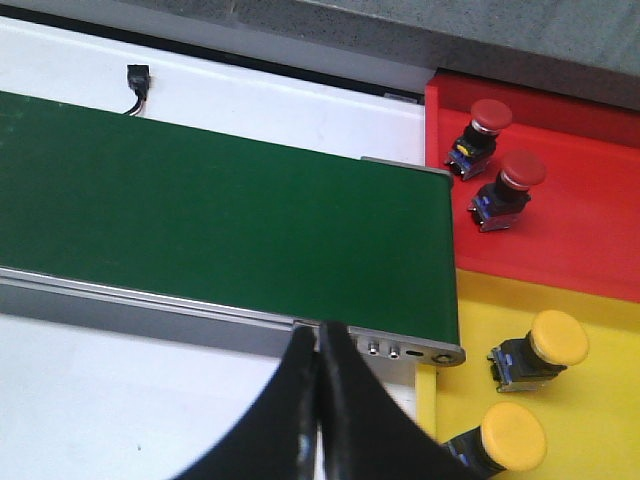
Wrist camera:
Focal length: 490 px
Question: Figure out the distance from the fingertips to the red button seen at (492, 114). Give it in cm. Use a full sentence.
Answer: Distance from the claw tips to the red button seen at (492, 114) is estimated at 38.7 cm.

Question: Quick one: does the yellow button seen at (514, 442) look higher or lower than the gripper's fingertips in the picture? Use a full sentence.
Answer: The yellow button seen at (514, 442) is lower in the picture.

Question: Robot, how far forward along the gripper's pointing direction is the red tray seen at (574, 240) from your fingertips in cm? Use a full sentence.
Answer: The axial distance from the jaws to the red tray seen at (574, 240) is 33.9 cm.

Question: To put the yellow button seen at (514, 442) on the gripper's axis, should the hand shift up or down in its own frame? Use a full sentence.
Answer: In the end effector's frame, the vertical direction toward the yellow button seen at (514, 442) is down.

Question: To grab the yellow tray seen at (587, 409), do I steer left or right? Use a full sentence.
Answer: From the hand's current position, the yellow tray seen at (587, 409) is to the right.

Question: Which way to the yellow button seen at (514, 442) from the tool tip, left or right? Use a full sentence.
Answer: In this image, the yellow button seen at (514, 442) sits on the gripper's right.

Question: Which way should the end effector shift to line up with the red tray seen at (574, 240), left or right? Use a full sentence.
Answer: The red tray seen at (574, 240) is positioned to the gripper's right.

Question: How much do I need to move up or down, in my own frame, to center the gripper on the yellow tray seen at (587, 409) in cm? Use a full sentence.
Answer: To line the gripper up with the yellow tray seen at (587, 409) in its own frame, it must move 18.8 cm down.

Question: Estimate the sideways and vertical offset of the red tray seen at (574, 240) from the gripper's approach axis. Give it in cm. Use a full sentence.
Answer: To line the gripper up with the red tray seen at (574, 240) in its own frame, it should move 23.8 cm right and 10.4 cm down.

